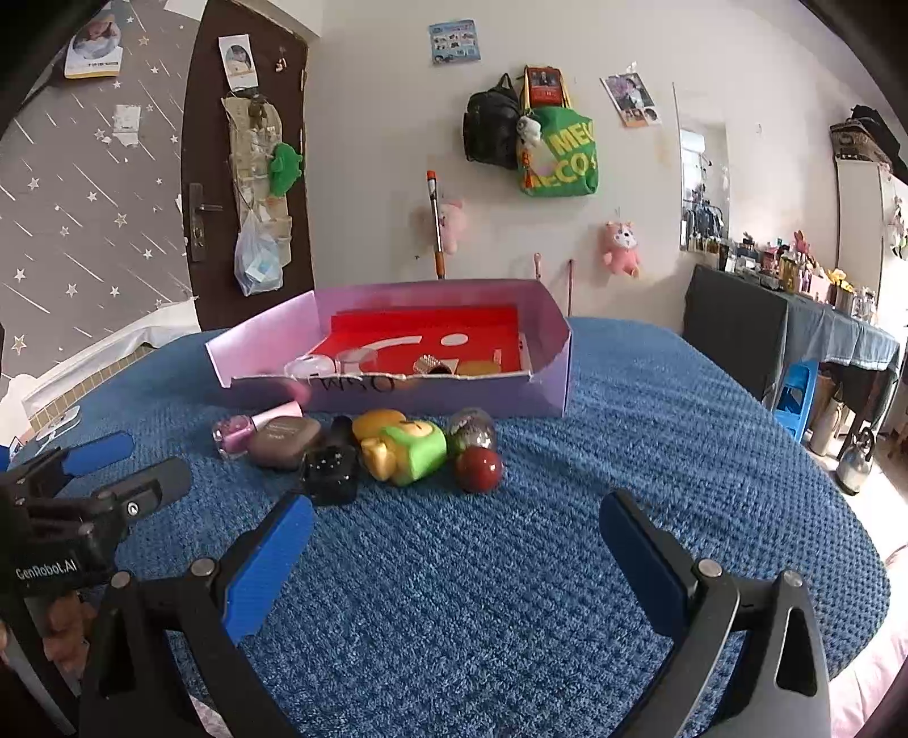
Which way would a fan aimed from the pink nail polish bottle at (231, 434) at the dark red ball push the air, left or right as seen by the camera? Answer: Right.
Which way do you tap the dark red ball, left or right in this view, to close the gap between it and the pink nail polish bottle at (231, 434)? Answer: Left.
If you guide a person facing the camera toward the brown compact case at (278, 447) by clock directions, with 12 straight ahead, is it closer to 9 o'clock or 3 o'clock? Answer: 3 o'clock.
